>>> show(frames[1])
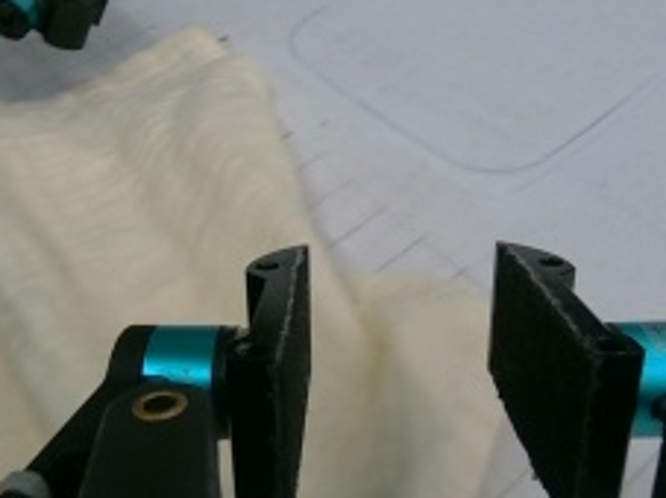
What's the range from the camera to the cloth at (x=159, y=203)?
24.6 cm.
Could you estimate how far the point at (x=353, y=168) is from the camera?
24.6 cm.
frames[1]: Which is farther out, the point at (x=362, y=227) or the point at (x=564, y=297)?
The point at (x=362, y=227).
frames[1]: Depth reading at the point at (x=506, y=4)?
30.1 cm.
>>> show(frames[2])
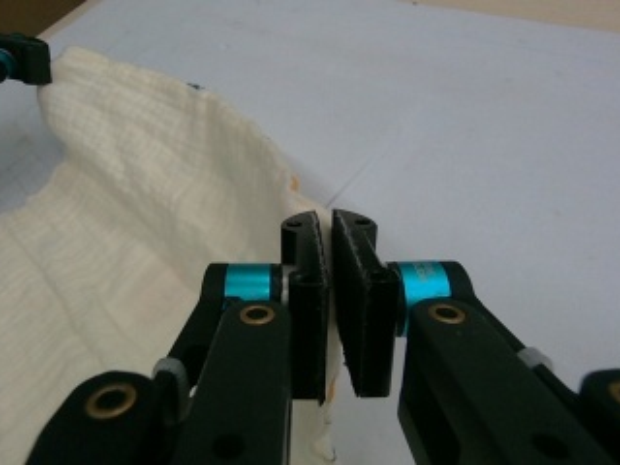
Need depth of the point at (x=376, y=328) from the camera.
8.0 cm.
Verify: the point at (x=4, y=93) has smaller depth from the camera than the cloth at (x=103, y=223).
No.
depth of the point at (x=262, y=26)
34.1 cm.
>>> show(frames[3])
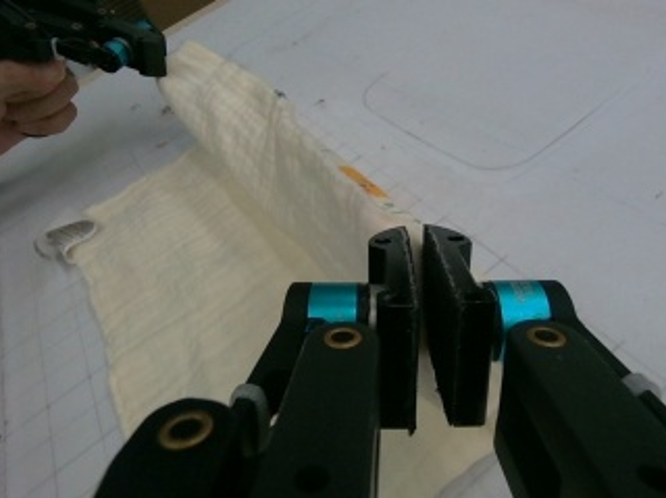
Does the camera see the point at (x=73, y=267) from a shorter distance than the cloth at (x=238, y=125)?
No.
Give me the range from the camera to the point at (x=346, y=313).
8.4 cm.
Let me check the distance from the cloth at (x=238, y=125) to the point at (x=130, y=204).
13.2 cm.
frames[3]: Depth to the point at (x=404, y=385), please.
7.9 cm.
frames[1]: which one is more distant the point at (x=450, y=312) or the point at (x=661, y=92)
The point at (x=661, y=92).
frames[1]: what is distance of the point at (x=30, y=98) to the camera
30.1 cm.
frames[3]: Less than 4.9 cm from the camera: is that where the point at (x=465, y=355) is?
No.
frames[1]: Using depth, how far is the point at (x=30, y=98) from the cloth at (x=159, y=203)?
10.8 cm.
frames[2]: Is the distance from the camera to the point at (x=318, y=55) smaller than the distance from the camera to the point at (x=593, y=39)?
No.
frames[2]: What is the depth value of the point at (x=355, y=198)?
21.8 cm.
